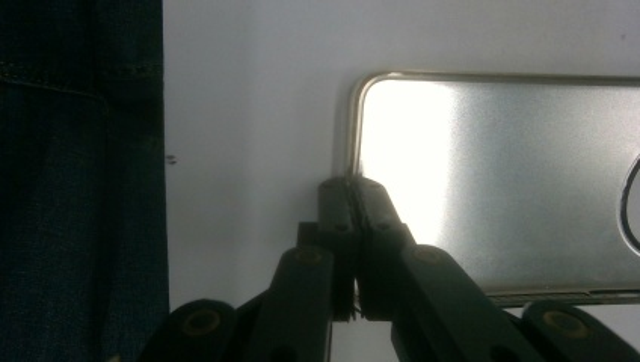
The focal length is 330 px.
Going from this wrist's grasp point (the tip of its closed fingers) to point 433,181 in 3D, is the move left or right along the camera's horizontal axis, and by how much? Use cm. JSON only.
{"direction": "right", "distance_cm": 3.0}

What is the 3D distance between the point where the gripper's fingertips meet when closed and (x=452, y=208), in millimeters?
38

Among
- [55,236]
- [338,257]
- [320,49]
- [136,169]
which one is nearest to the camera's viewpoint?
[338,257]

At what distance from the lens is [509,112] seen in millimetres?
109

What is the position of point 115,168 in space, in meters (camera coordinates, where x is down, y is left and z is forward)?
(-0.007, 0.106, 0.169)

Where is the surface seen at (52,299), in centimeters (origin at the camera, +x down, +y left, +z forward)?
(5.5, 12.4, 15.1)

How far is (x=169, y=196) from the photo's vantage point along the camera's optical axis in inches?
4.10

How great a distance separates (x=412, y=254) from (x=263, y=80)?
0.213ft

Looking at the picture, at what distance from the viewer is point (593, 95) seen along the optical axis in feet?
0.364

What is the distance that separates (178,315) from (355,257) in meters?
0.040

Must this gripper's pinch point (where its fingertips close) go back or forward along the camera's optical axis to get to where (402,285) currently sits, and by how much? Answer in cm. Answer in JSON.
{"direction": "back", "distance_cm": 4.3}

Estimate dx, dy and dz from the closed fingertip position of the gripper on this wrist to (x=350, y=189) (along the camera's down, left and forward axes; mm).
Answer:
(-4, -1, -10)

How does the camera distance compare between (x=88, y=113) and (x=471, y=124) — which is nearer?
(x=471, y=124)

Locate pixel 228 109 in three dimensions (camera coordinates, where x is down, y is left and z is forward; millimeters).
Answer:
(-22, 27, 99)

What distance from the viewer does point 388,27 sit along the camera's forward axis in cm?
9.8

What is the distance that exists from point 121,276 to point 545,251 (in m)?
0.189

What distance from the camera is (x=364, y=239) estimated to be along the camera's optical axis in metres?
0.078

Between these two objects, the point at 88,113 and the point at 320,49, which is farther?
the point at 88,113

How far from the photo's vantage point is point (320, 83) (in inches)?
3.95

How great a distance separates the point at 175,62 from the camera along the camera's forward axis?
9.4cm

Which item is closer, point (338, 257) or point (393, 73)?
point (338, 257)

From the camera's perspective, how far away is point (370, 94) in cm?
10.3

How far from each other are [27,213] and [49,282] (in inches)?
1.31

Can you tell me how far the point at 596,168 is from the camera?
0.387 feet

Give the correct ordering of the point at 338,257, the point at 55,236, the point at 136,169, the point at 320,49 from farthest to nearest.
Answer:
1. the point at 136,169
2. the point at 55,236
3. the point at 320,49
4. the point at 338,257

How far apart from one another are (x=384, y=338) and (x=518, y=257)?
0.198 ft

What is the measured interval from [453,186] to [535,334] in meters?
0.065
